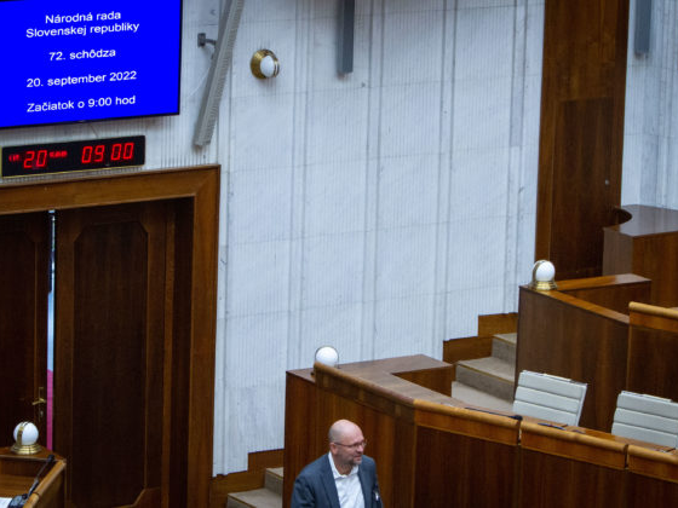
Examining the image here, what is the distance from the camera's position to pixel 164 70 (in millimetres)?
14198

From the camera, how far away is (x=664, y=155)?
17746mm

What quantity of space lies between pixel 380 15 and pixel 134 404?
2.68 metres

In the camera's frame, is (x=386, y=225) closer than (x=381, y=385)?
No

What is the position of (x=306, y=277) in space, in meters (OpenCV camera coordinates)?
(-0.19, 0.14, 15.70)

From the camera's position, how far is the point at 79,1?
44.4 ft

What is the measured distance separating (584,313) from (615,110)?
3.35 meters

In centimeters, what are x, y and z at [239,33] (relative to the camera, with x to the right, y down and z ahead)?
(-55, -121, 1481)

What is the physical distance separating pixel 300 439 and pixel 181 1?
2515 millimetres

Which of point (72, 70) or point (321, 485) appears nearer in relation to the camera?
point (321, 485)

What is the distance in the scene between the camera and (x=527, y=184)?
17.0 metres

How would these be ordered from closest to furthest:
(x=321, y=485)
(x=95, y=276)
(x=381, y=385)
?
(x=321, y=485), (x=381, y=385), (x=95, y=276)

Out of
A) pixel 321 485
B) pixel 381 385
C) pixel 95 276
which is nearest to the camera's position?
pixel 321 485

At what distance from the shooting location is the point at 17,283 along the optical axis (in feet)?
47.2

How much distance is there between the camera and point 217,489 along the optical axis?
50.9 feet

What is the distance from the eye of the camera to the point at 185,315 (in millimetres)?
15161

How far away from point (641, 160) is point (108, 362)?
4409 millimetres

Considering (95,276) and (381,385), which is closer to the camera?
(381,385)

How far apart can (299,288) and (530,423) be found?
4260 millimetres

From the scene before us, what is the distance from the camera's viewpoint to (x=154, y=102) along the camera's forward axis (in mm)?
14212

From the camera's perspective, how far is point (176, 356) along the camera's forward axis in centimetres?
1535

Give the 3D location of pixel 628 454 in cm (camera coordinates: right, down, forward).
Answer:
(120, 83, 1117)

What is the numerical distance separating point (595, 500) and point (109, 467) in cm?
462
